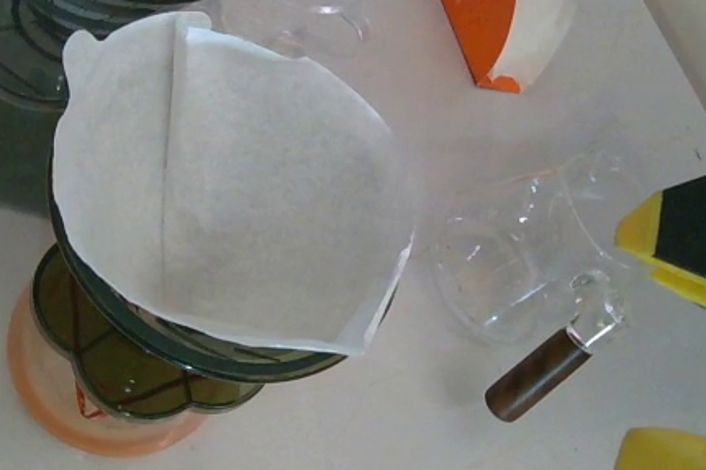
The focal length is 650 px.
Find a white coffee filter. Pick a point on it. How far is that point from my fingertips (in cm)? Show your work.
Where the fingertips would meet: at (291, 463), depth ≈ 9.4 cm
White coffee filter: at (223, 200), depth ≈ 21.6 cm
Forward = object depth − fingertip depth = 21.6 − 9.4 = 12.2 cm
Right of the fingertips ≈ -2.1 cm
Down from the fingertips ≈ -4.3 cm
Straight-line distance = √(forward² + right² + down²) = √(12.2² + (-2.1)² + (-4.3)²) = 13.1 cm
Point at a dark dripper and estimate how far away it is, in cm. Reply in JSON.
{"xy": [167, 352], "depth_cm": 15.2}
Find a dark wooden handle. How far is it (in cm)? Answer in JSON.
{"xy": [543, 374], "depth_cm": 32.8}
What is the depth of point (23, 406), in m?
0.285
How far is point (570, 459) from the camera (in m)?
0.406
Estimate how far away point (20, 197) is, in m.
0.309
